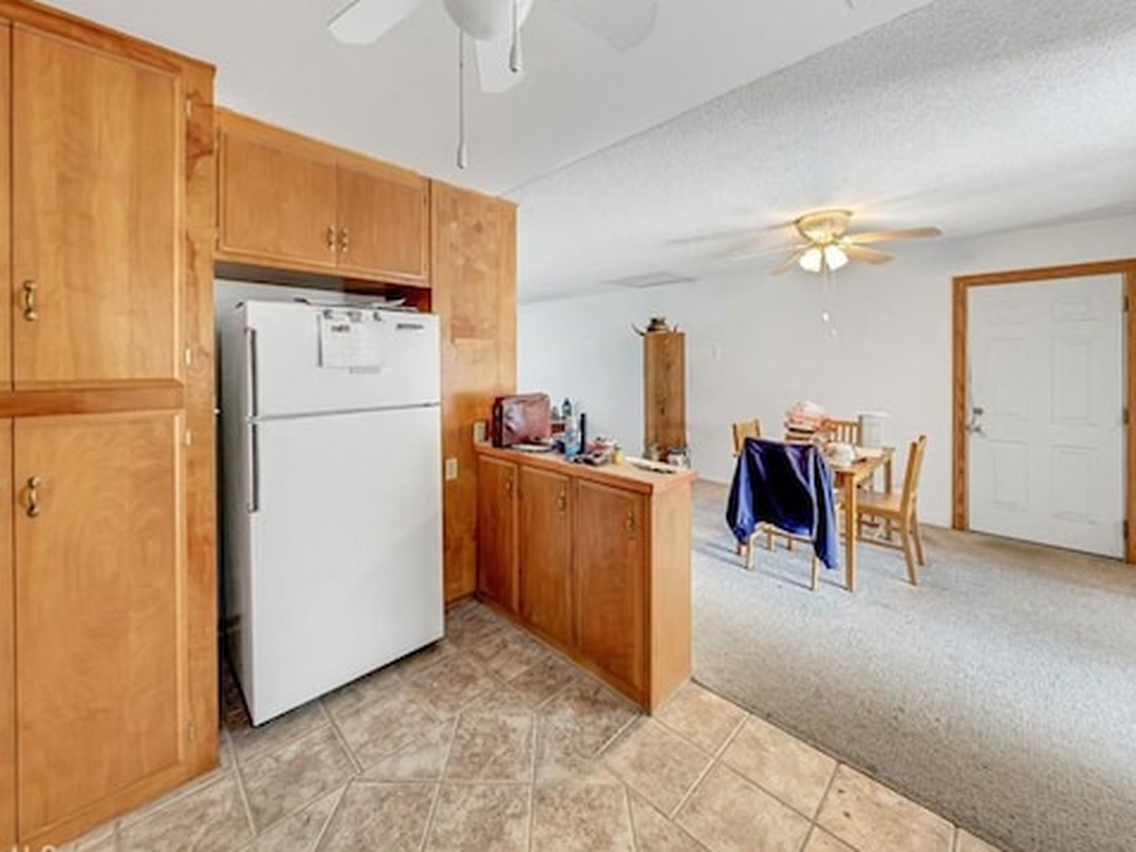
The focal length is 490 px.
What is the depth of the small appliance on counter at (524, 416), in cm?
261.2
